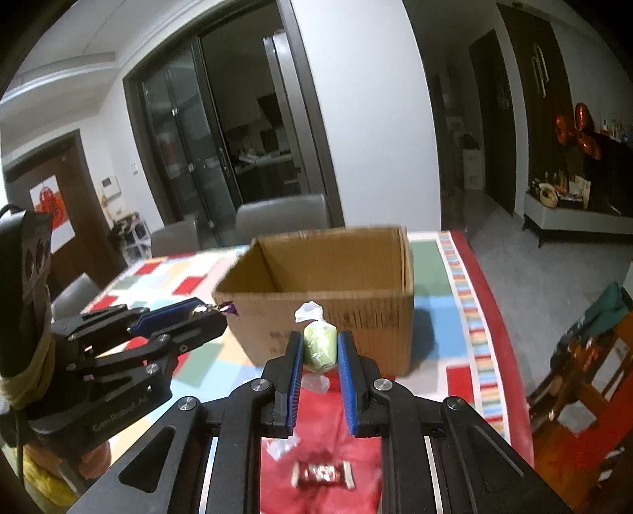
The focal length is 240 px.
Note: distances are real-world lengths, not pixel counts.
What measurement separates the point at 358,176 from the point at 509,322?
3.999 feet

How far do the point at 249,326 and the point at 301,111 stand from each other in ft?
4.663

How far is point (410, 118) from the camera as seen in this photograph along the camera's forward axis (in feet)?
3.393

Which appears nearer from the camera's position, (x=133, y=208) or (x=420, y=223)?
(x=420, y=223)

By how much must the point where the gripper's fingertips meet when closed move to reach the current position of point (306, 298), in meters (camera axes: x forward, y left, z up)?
(0.108, 0.015, 0.011)

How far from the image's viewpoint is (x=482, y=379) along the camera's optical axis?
0.249 metres

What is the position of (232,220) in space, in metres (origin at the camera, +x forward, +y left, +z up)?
(1.818, 0.692, 0.414)

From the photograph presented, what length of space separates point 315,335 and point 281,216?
71.3 centimetres

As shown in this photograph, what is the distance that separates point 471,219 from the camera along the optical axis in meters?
2.155

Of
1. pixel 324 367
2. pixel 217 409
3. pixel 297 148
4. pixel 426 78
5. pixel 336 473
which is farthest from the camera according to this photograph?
pixel 297 148

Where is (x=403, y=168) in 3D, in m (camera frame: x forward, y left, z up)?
(1.210, -0.462, 0.574)

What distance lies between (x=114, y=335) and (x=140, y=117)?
2.294 m

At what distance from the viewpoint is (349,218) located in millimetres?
1473

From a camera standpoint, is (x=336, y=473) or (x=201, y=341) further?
(x=336, y=473)

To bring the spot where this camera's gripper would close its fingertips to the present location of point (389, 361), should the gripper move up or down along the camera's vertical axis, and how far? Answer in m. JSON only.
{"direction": "down", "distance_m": 0.070}

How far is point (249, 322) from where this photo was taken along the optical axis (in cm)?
28.6

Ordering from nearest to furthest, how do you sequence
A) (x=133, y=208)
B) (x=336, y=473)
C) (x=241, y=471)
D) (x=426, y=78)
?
1. (x=241, y=471)
2. (x=336, y=473)
3. (x=426, y=78)
4. (x=133, y=208)

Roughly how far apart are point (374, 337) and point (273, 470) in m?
0.204

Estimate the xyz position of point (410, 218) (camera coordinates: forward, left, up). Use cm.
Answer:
(136.8, -54.3, 32.5)

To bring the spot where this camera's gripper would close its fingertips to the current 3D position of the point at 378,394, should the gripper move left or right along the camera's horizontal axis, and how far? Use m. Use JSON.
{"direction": "right", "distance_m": 0.019}

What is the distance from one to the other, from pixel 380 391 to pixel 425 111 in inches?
54.19

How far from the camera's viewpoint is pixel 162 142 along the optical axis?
4.980 ft

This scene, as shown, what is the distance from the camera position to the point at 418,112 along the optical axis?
1.003 metres

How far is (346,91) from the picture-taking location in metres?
1.025

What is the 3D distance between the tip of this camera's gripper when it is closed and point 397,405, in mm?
66

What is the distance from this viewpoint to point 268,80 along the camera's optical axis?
2.691m
